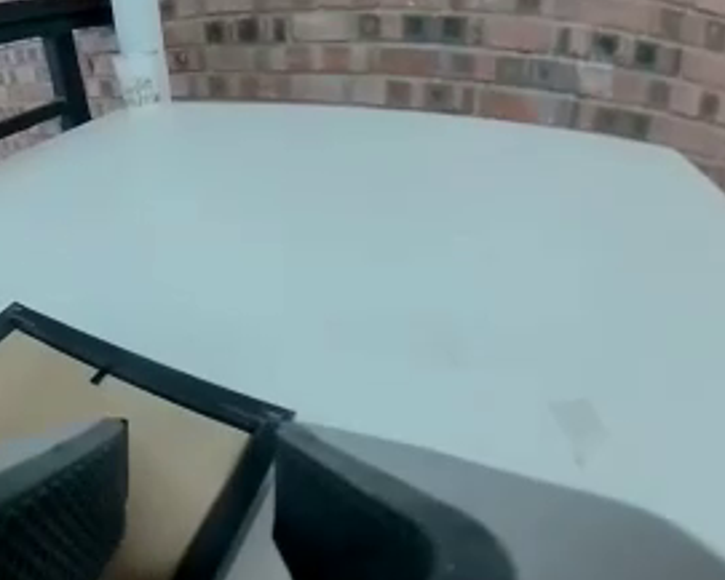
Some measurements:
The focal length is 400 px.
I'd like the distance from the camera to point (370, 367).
Approximately 0.185 metres
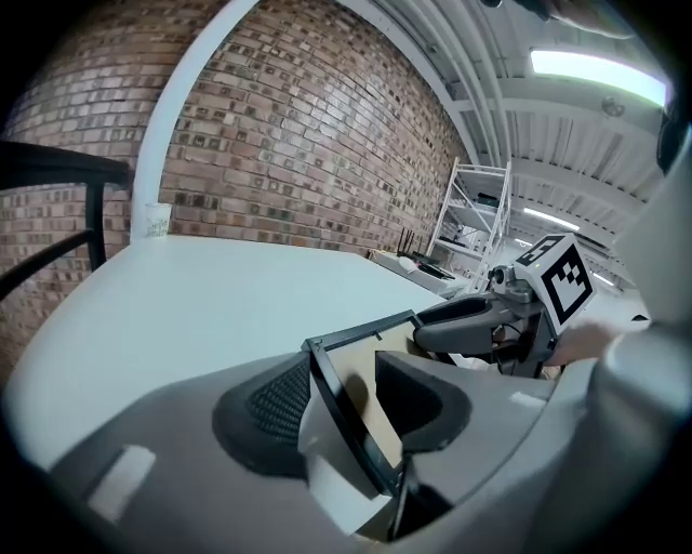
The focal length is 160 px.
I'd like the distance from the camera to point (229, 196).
Approximately 0.562 metres
